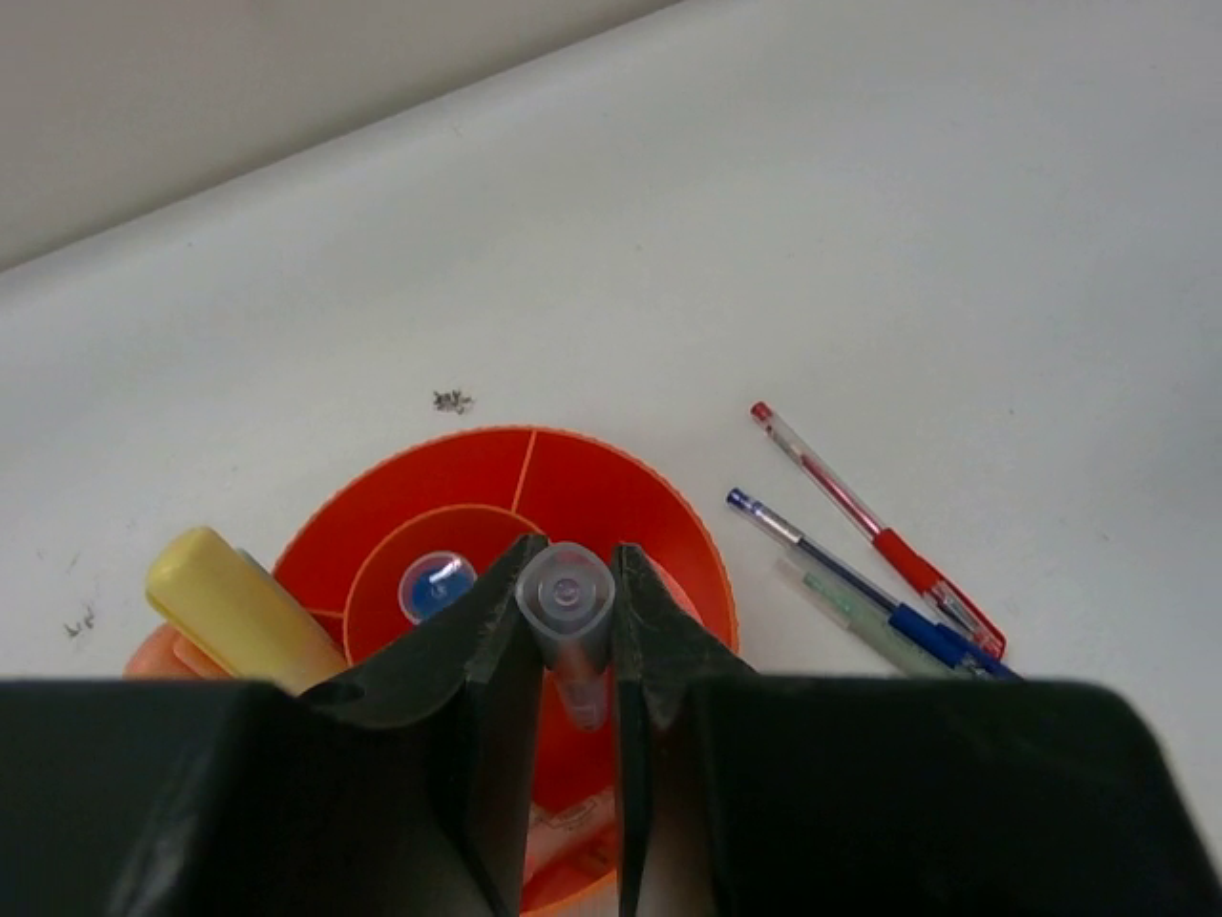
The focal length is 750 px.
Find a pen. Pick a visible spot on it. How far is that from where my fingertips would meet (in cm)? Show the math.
Where the fingertips would meet: at (575, 555), depth ≈ 14.9 cm
Pen: at (944, 597), depth ≈ 29.5 cm
Ahead = object depth − fingertip depth = 29.5 − 14.9 = 14.6 cm
Right of the fingertips ≈ 14.1 cm
Down from the fingertips ≈ 3.4 cm
Straight-line distance = √(ahead² + right² + down²) = √(14.6² + 14.1² + 3.4²) = 20.6 cm
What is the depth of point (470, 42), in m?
0.514
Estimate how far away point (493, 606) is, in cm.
10.5
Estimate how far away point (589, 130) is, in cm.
48.5
